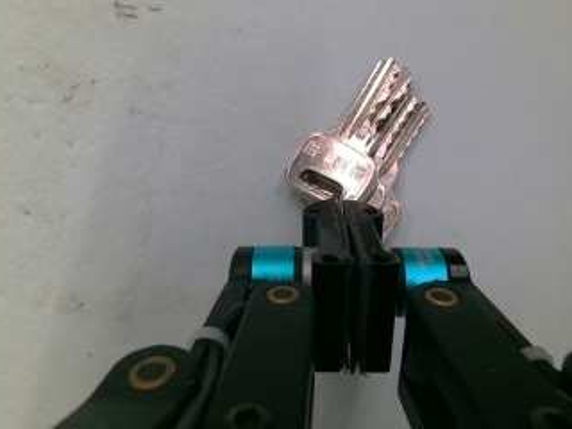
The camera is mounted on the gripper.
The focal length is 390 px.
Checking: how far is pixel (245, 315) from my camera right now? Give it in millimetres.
approximately 67 mm
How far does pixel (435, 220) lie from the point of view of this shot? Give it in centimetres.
approximately 12.1 cm
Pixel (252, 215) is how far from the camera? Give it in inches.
approximately 4.8 in
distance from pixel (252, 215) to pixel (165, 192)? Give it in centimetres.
approximately 2.9 cm
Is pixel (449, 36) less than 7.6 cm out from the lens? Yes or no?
no
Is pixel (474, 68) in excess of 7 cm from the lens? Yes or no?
yes
